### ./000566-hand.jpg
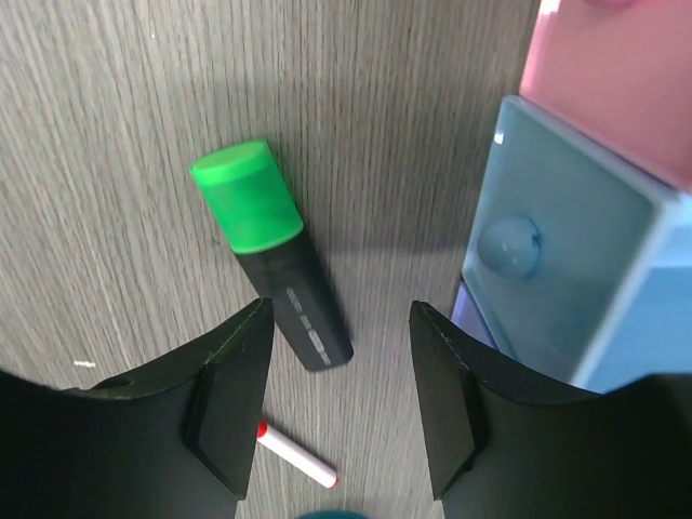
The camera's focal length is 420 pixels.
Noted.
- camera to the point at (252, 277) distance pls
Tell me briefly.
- Depth: 15.4 cm.
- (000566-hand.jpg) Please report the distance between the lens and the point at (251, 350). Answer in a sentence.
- The camera is 11.6 cm from the point at (251, 350).
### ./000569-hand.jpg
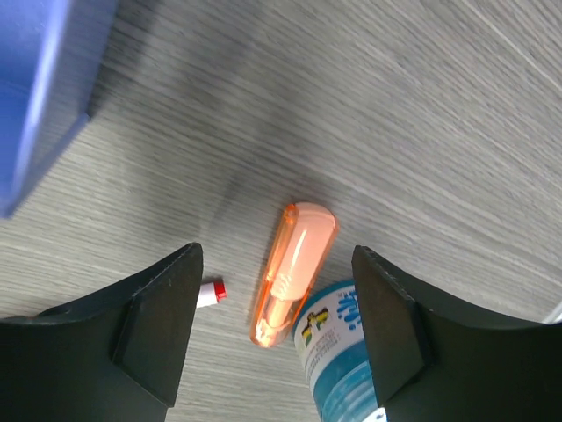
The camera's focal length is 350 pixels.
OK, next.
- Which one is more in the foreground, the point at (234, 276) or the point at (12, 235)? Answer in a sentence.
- The point at (12, 235) is nearer the lens.
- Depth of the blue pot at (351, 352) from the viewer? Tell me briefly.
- Depth: 15.4 cm.
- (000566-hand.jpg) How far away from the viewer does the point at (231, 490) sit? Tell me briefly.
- Roughly 9.8 cm from the viewpoint.
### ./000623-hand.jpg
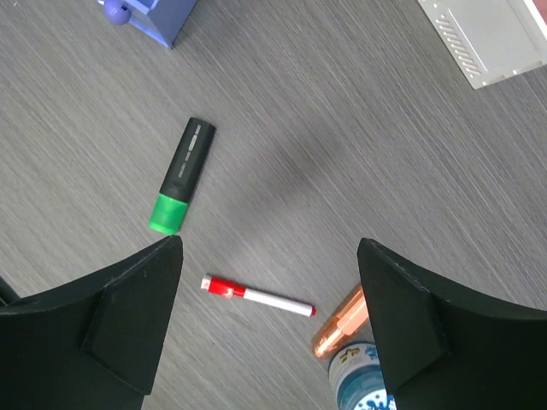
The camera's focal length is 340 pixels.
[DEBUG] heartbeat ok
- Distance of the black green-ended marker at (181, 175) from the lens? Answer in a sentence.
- I'd say 29.2 cm.
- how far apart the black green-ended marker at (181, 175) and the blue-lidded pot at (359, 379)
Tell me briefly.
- About 23.1 cm.
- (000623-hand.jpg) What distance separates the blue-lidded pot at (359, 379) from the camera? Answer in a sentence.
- The camera is 27.9 cm from the blue-lidded pot at (359, 379).
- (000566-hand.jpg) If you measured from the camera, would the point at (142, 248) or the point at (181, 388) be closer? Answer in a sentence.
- I'd say the point at (181, 388).
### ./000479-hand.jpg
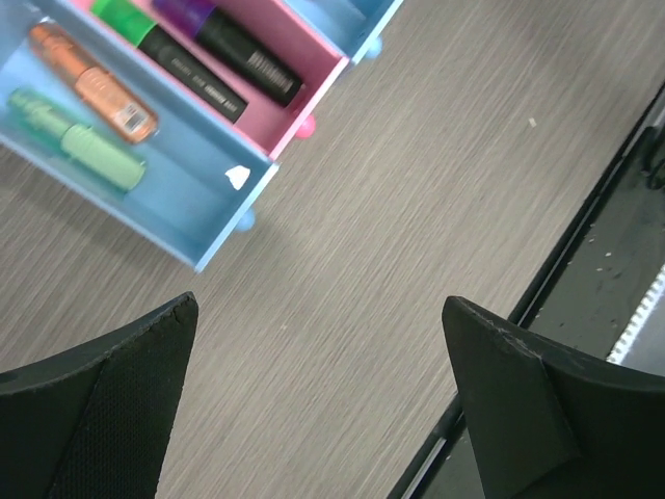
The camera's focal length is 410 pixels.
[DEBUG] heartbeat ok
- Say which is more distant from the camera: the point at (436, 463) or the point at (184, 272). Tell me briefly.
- the point at (436, 463)
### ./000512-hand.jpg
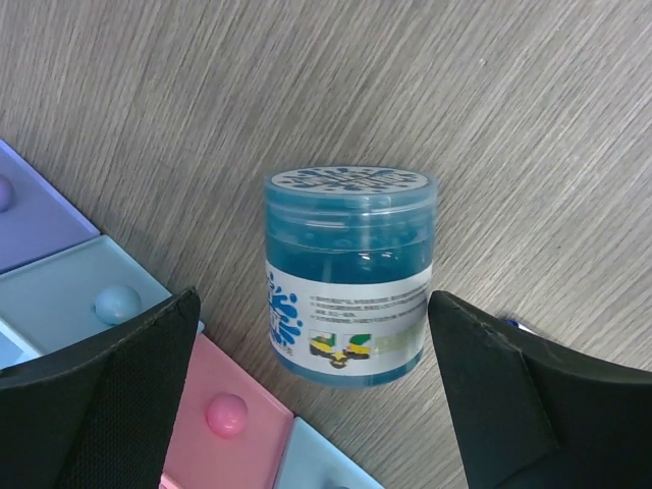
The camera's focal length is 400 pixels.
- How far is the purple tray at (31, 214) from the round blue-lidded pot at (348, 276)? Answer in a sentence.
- I get 16.2 cm.
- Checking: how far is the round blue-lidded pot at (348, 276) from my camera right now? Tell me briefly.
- Close to 12.9 cm.
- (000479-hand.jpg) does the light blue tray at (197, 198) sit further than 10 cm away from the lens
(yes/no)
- Yes.
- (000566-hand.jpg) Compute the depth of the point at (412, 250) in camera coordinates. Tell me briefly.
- 17.0 cm, roughly.
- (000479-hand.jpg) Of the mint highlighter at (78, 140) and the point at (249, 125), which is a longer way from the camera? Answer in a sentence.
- The point at (249, 125) sits farther back.
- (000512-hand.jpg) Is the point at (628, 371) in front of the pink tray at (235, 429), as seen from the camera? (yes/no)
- Yes.
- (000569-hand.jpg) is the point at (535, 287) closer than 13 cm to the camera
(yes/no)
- No.
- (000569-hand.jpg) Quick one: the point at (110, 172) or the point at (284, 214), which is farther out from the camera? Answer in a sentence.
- The point at (284, 214) is further.
